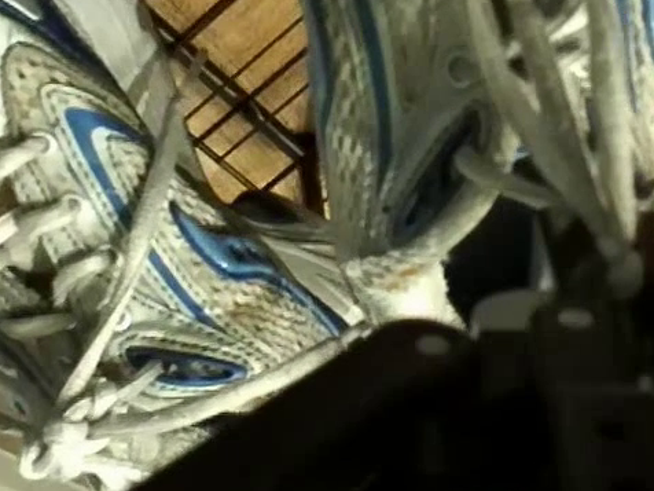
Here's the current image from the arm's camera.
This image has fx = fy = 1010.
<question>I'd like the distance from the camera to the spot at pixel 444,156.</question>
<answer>0.166 m.</answer>
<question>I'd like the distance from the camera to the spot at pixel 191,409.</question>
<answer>0.254 m.</answer>
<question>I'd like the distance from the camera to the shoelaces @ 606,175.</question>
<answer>0.150 m.</answer>
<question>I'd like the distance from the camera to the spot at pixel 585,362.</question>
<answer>0.117 m.</answer>
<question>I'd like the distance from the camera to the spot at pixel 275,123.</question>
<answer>0.681 m.</answer>
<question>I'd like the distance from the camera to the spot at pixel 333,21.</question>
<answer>0.174 m.</answer>
